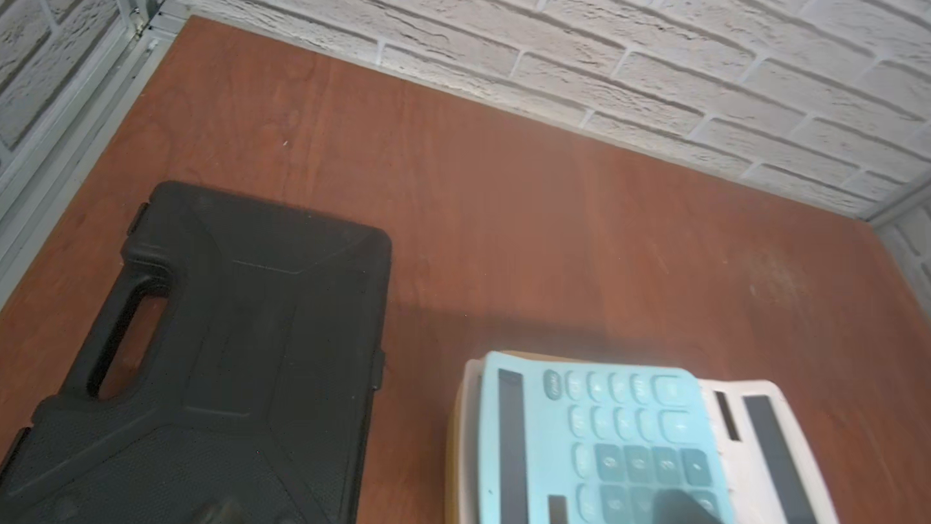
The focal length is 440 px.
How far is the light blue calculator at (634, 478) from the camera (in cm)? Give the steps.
Physical size ≈ 15.6 cm
Edges: (477, 467), (726, 485)
Apparent size = sqrt((726 - 477)^2 + (485 - 467)^2) = 250 px
Distance from the camera = focal length * physical size / apparent size = 440 * 15.6 / 250 = 27.5 cm
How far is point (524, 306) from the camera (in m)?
0.449
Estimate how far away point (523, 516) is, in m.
0.250
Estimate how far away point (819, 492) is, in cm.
30.7
